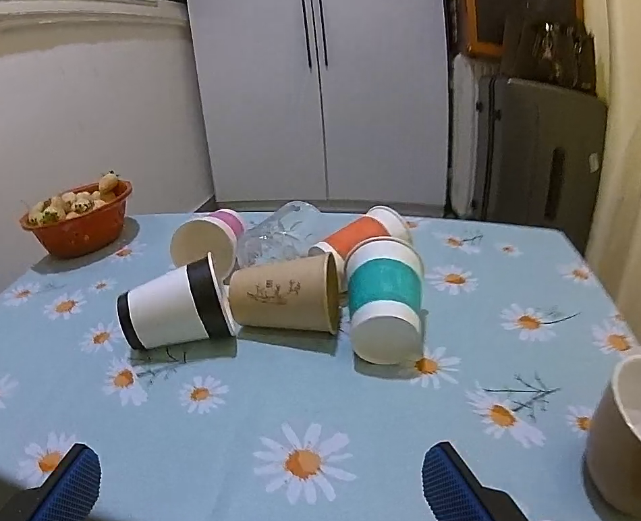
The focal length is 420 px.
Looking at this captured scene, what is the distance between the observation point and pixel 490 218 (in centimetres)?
124.3

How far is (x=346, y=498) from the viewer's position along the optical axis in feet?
0.707

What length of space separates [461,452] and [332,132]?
1.546 m

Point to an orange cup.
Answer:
[358, 236]

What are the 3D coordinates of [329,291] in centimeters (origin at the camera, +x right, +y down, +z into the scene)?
(0.7, 2.5, 34.0)

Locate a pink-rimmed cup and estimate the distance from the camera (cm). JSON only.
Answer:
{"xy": [204, 239], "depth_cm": 43.1}

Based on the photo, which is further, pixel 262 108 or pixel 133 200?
pixel 262 108

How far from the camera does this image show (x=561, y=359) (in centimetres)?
32.1

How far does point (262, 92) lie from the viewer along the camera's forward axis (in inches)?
62.97

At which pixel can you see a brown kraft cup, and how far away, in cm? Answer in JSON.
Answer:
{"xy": [284, 293], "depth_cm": 33.4}

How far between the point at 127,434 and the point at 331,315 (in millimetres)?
187

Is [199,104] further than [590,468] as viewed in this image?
Yes

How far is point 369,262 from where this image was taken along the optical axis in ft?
1.130

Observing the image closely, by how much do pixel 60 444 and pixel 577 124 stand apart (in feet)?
4.379

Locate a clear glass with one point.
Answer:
[275, 236]

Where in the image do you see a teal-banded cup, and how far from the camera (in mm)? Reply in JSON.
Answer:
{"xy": [383, 302], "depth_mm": 306}

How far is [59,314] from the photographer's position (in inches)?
15.92

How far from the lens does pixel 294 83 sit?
1.566 meters

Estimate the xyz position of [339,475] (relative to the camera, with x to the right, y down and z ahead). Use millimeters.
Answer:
(15, 131, 231)

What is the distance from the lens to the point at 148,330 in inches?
12.61

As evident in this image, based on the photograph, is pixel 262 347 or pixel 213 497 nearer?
pixel 213 497

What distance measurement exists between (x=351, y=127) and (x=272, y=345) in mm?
1425
